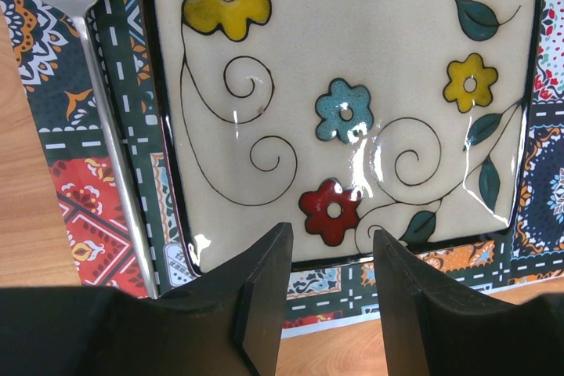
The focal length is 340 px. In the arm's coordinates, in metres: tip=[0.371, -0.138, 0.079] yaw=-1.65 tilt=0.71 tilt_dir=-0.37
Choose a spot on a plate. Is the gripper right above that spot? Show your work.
Plate: at (344, 105)
Going straight down, the gripper lands at: (311, 205)
Offset right in the picture: about 0.018 m
Offset up in the picture: about 0.058 m
Picture right, in the arm's axes = (cos(yaw), sin(yaw)) = (cos(-1.65), sin(-1.65)) = (-0.079, -0.997)
Picture up, in the arm's axes = (-sin(yaw), cos(yaw)) = (0.997, -0.079)
Move = offset right * picture right + offset up * picture up = 0.018 * (-0.079, -0.997) + 0.058 * (0.997, -0.079) = (0.056, -0.023) m
Goal = tip + move = (0.371, -0.138) + (0.056, -0.023) = (0.427, -0.161) m
Distance to move = sqrt(0.056^2 + (-0.023)^2) = 0.061 m
Lined up (within 0.02 m)? 0.061 >= 0.02, so no
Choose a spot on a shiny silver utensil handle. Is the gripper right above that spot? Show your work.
Shiny silver utensil handle: at (103, 106)
Going straight down, the gripper lands at: (311, 205)
Offset right in the picture: about -0.105 m
Offset up in the picture: about 0.056 m
Picture right, in the arm's axes = (cos(yaw), sin(yaw)) = (cos(-1.65), sin(-1.65)) = (-0.079, -0.997)
Picture up, in the arm's axes = (-sin(yaw), cos(yaw)) = (0.997, -0.079)
Move = offset right * picture right + offset up * picture up = -0.105 * (-0.079, -0.997) + 0.056 * (0.997, -0.079) = (0.064, 0.100) m
Goal = tip + move = (0.371, -0.138) + (0.064, 0.100) = (0.435, -0.038) m
Distance to move = sqrt(0.064^2 + 0.100^2) = 0.119 m
Lined up (within 0.02 m)? 0.119 >= 0.02, so no
